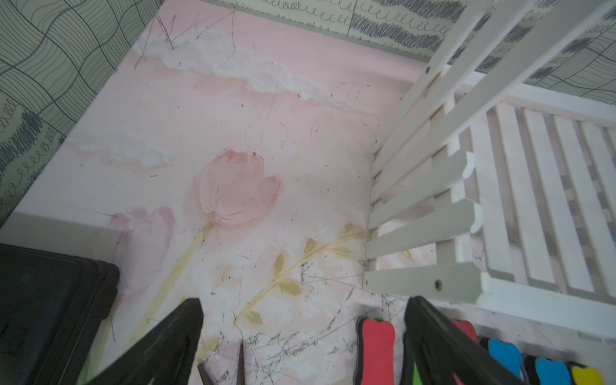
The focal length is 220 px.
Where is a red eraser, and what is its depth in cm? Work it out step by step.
Position in the image: (377, 346)
Endpoints: (357, 351), (393, 352)
Span in the image = sqrt((393 - 357)^2 + (352 - 351)^2) = 36 px
Physical span ≈ 3.8 cm
Depth = focal length * physical span / span in the image = 220 * 3.8 / 36 = 23.2 cm
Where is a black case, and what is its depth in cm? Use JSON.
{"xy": [49, 316], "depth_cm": 17.6}
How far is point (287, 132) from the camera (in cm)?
34.0
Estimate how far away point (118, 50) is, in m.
0.398
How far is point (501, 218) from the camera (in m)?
0.172
